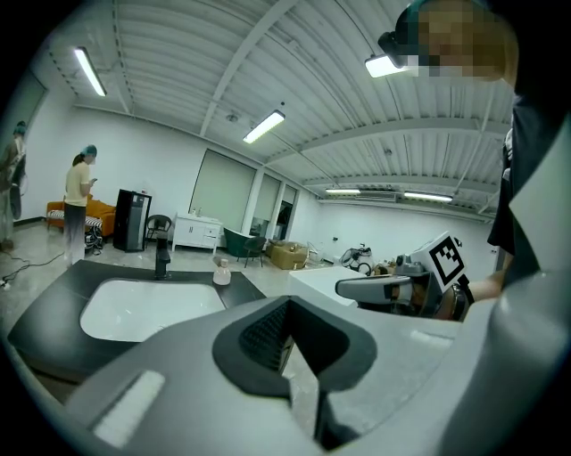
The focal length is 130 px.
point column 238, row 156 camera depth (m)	3.34
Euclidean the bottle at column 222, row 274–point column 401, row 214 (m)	4.77
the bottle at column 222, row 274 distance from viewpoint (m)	0.53
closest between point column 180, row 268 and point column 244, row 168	point column 180, row 268
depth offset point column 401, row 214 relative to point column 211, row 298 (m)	2.93
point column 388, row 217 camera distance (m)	3.63
